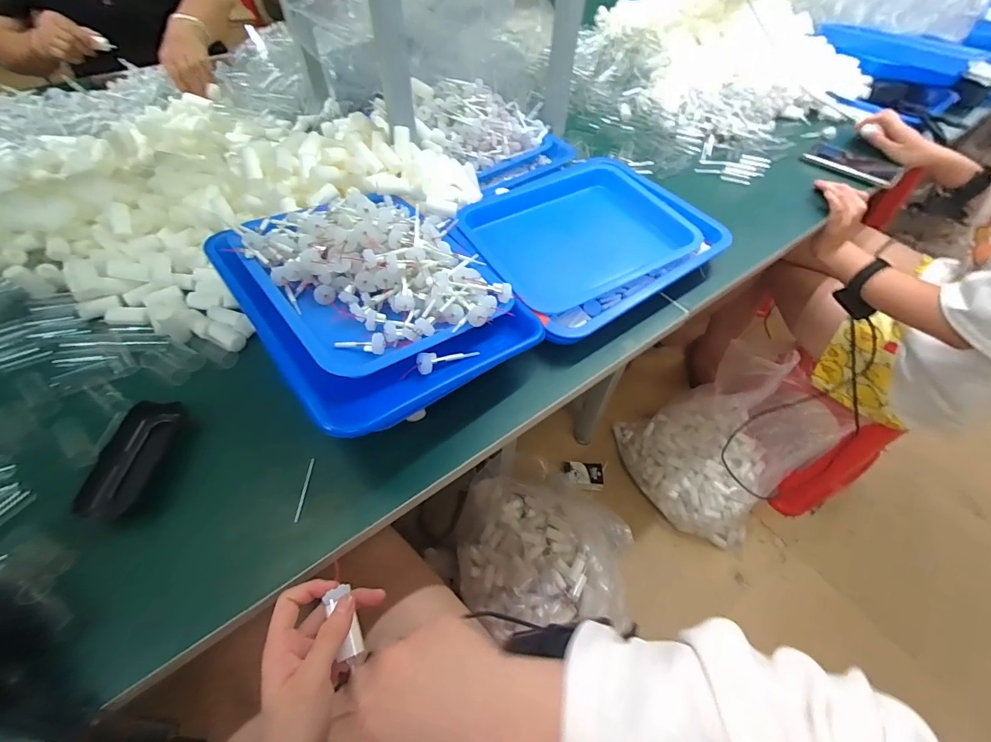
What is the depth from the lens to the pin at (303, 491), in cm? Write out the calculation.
Opposite edges: (313, 458), (295, 523)
Real size across the view ≈ 6.3 cm
Size in the image = √((313 - 295)² + (523 - 458)²) = 67 px
Focal length ≈ 420 px
Distance = focal length · real size / size in the image = 420 · 6.3 / 67 = 39.5 cm
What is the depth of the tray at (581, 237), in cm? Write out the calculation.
Opposite edges: (458, 216), (702, 240)
Real size across the view ≈ 34.7 cm
Size in the image = √((702 - 458)² + (240 - 216)²) = 245 px
Distance = focal length · real size / size in the image = 420 · 34.7 / 245 = 59.5 cm
